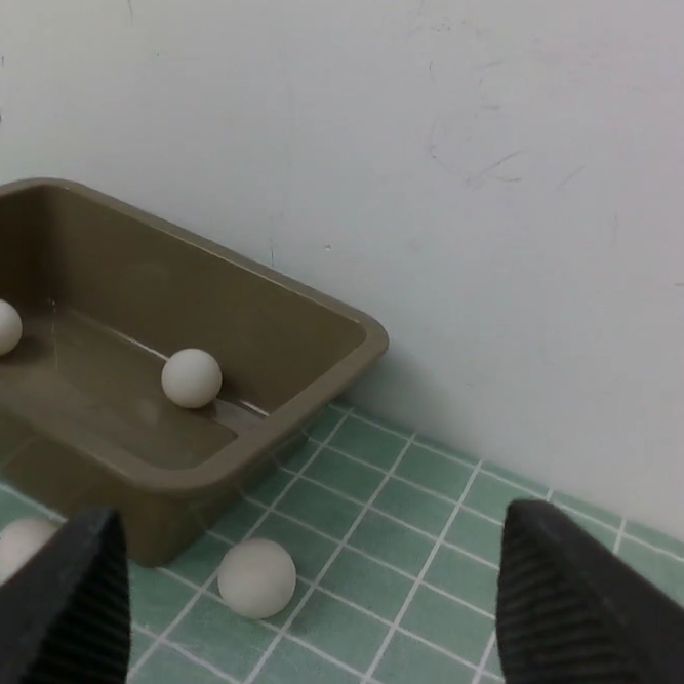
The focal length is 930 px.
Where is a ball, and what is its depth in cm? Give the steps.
Position in the image: (254, 574)
Edge pixels: (256, 538), (256, 618)
Size in pixels = 618 - 538 = 80 px
Real size ~ 3.4 cm
Distance from the camera = focal length * real size / size in pixels = 930 * 3.4 / 80 = 39.5 cm
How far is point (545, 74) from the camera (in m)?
0.428
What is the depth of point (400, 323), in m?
0.525
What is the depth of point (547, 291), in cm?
47.5
